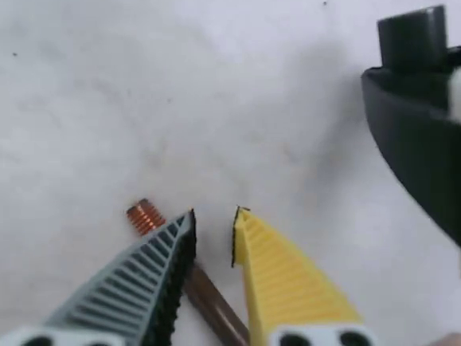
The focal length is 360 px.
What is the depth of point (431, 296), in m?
0.157
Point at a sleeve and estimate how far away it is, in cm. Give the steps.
Location: (412, 40)
Edge pixels: (410, 12), (417, 71)
Size in the image = sqrt((417 - 410)^2 + (71 - 12)^2) = 59 px
Physical size: about 1.8 cm
Distance from the camera = focal length * physical size / size in the image = 360 * 1.8 / 59 = 11.0 cm
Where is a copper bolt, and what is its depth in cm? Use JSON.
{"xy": [142, 217], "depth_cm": 13.9}
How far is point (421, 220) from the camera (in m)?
0.155
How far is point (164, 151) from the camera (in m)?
0.145
